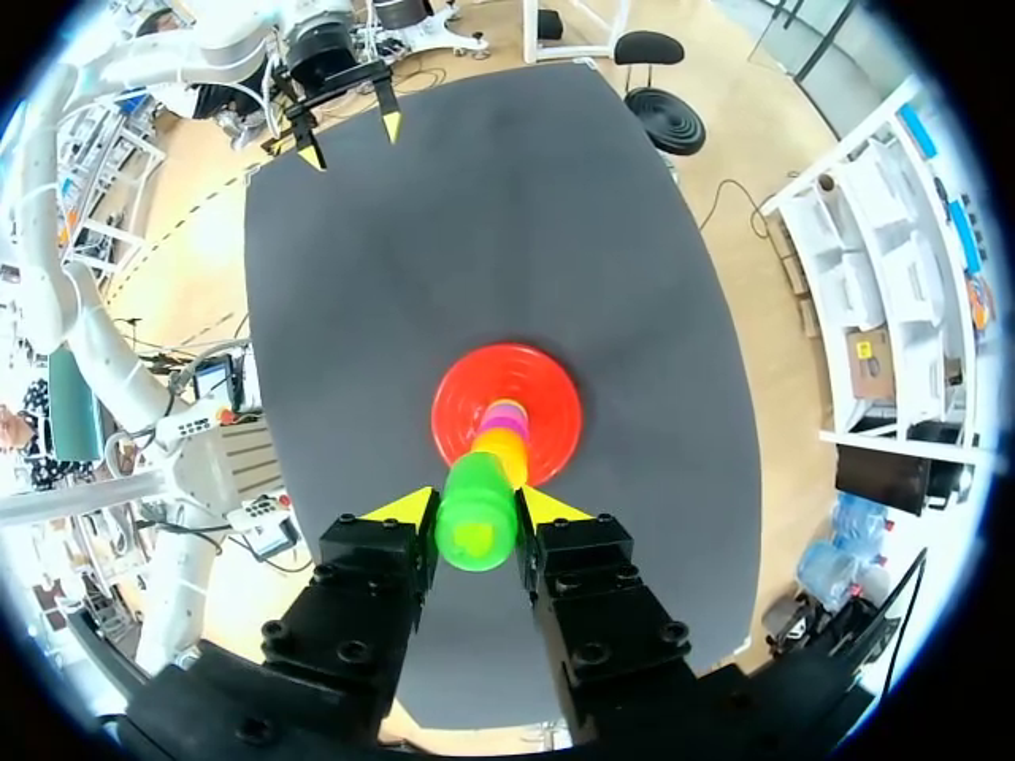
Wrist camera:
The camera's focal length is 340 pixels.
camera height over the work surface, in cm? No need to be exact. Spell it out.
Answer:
Thirty-nine centimetres.
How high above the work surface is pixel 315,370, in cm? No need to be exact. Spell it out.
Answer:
Zero centimetres.
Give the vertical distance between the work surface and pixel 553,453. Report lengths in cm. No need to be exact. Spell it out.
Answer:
Two centimetres.
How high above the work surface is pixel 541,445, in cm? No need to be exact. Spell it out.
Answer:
Two centimetres.
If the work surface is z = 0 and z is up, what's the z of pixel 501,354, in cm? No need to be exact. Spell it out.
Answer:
Two centimetres.
